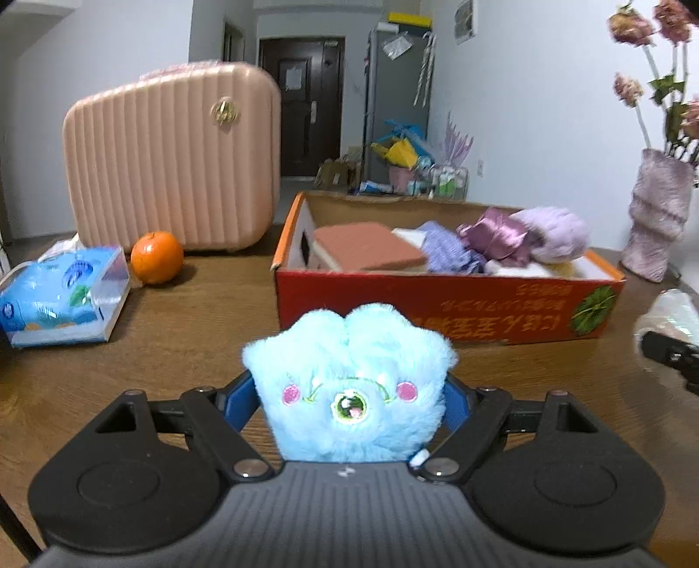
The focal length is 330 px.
Let me know the depth of the spot at (279, 284). (in inches)
=> 8.4in
Estimate the camera's range to the spot at (106, 200). (in inches)
=> 12.8in
Between the spot at (411, 177) and the spot at (216, 141), which is at greater depth?
=> The spot at (411, 177)
What's the depth of the spot at (140, 396) in this frame? (in inches)
=> 3.4in
quick q: the spot at (582, 182) under 67in from the cam? (Y/N)
=> Y
